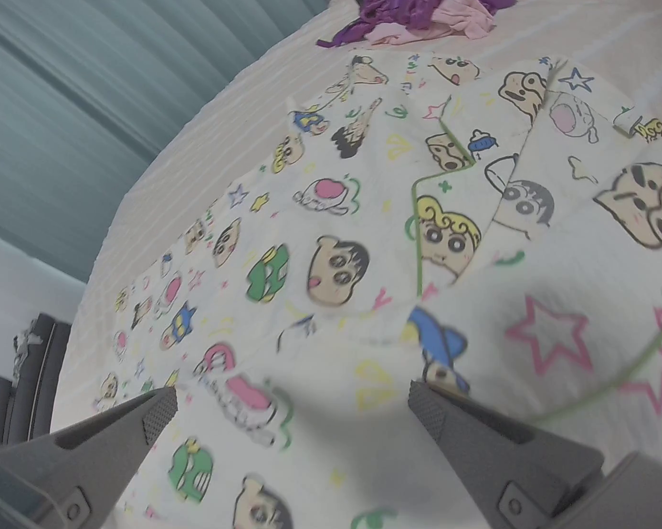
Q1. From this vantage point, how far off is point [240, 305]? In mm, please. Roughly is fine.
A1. 182 mm from the camera.

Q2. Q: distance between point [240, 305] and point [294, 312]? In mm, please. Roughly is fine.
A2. It's about 57 mm.

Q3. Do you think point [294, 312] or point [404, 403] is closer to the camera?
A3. Point [404, 403], I think.

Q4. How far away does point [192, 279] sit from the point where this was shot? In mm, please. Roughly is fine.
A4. It's 238 mm away.

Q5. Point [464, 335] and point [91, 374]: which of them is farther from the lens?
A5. That would be point [91, 374].

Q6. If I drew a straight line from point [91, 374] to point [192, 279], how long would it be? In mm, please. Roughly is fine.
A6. Approximately 335 mm.

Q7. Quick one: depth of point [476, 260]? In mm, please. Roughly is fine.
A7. It's roughly 113 mm from the lens.

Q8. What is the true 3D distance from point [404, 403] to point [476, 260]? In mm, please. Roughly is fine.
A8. About 73 mm, straight-line.

